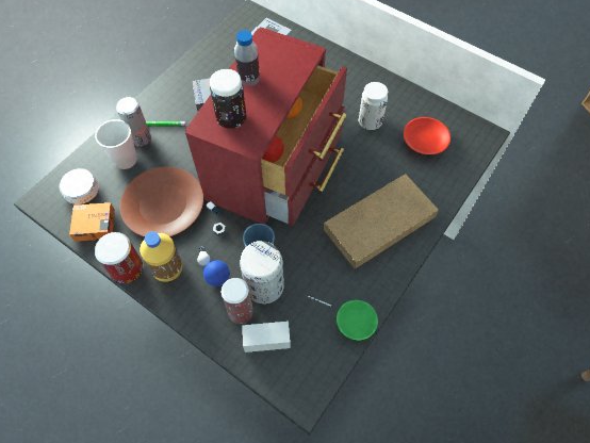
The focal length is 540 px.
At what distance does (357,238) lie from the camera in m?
1.199

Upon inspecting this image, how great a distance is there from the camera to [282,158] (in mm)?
1176

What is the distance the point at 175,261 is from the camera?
3.756 feet

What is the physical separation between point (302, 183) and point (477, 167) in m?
0.469

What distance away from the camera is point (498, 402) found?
1.658m

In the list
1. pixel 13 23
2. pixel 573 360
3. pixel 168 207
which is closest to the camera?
pixel 168 207

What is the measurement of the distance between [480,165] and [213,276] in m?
0.711

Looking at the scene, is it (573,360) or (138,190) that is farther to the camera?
(573,360)

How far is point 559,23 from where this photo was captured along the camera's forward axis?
2.441 m

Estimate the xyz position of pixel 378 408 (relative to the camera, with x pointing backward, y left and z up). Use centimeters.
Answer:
(-165.0, -25.5, -57.0)

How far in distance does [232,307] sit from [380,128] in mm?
634

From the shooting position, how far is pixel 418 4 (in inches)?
98.63

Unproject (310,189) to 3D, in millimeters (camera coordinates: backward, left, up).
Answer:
(-1261, -36, 76)

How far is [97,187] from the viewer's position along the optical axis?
1.290 m

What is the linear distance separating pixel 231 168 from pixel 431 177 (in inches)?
20.30

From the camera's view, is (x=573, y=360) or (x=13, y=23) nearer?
(x=573, y=360)

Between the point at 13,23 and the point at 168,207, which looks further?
the point at 13,23

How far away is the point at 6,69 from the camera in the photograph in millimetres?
2318

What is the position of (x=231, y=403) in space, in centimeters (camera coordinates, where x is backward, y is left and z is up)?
(-165.9, 19.5, -55.7)

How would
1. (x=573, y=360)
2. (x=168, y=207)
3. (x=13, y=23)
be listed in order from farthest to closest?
(x=13, y=23), (x=573, y=360), (x=168, y=207)

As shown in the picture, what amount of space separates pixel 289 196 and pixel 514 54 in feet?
5.605

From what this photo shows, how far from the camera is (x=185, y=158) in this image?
134.7 centimetres

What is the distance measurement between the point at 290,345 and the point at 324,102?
50.5 centimetres
